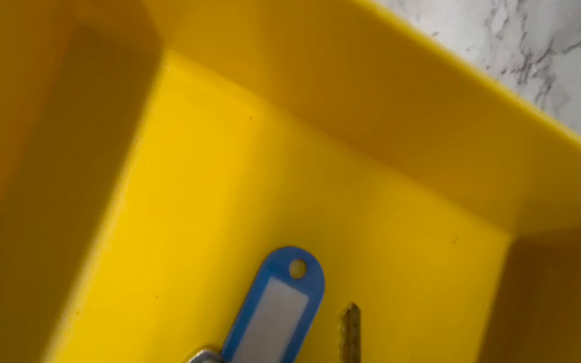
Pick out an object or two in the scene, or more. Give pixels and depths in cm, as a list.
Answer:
- blue tag (275,318): 10.9 cm

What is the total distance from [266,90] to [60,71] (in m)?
0.058

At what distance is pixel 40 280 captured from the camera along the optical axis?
0.278 feet

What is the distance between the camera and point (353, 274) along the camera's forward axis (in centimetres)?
12.5

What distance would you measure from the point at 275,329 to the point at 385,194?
0.058 metres

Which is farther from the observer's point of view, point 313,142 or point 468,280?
point 468,280

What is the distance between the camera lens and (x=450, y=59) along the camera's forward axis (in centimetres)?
6.9

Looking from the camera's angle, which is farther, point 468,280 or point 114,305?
point 468,280

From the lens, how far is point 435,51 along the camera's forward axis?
67mm

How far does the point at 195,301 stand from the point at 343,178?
0.202ft

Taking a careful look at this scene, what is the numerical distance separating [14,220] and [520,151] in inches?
4.96

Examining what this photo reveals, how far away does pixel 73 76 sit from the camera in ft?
0.294

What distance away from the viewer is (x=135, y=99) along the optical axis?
0.316 ft

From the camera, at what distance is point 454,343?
0.468 feet

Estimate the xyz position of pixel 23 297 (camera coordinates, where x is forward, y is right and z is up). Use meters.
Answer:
(0.083, -0.072, -0.029)

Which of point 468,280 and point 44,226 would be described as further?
point 468,280

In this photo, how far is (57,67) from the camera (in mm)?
87

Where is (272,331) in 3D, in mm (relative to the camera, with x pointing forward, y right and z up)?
(108, -6, -43)
